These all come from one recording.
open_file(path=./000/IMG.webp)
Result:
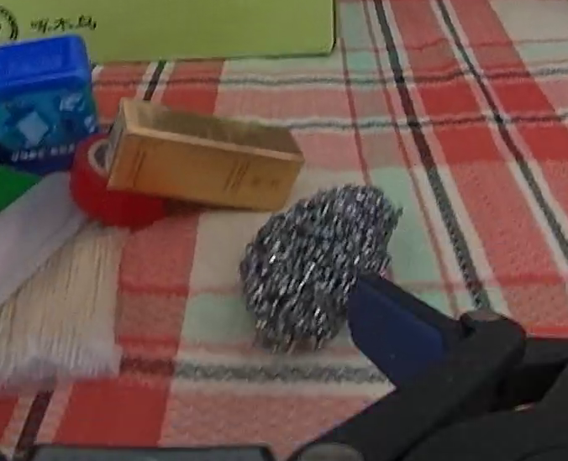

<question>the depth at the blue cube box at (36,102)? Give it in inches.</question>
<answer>10.6</answer>
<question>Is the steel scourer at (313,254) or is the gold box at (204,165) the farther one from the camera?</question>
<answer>gold box</answer>
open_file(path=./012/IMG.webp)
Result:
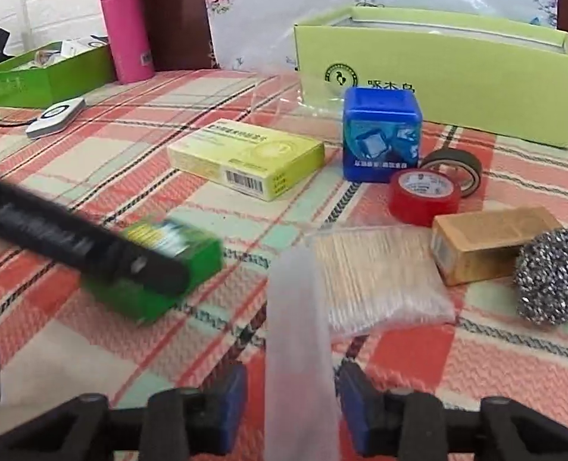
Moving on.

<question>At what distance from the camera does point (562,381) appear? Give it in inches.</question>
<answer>6.4</answer>
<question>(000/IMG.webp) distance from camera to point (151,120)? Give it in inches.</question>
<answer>9.6</answer>
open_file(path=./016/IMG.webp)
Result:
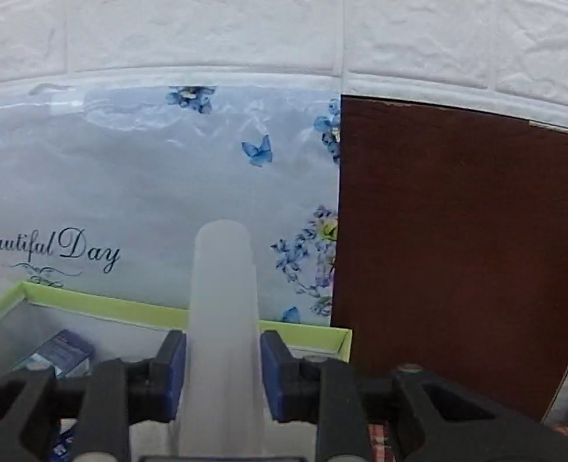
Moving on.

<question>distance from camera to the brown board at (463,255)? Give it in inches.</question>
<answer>10.4</answer>
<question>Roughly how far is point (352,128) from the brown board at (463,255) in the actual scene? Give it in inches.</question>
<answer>4.3</answer>
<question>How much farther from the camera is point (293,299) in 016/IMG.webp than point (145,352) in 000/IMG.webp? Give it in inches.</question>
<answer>2.9</answer>
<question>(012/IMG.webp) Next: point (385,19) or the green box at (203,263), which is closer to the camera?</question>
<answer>green box at (203,263)</answer>
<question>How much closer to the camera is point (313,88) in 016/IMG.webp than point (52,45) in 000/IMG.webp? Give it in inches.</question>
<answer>1.5</answer>
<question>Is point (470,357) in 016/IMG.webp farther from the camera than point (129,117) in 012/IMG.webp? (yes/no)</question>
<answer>No</answer>
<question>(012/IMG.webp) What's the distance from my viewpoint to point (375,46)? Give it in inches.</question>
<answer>15.0</answer>
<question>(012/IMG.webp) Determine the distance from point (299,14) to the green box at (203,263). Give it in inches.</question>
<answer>17.8</answer>
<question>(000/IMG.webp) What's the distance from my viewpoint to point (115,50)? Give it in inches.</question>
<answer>15.3</answer>
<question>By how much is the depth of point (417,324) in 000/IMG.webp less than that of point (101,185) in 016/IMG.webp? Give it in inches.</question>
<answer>6.8</answer>
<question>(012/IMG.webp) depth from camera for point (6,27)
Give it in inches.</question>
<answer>33.9</answer>
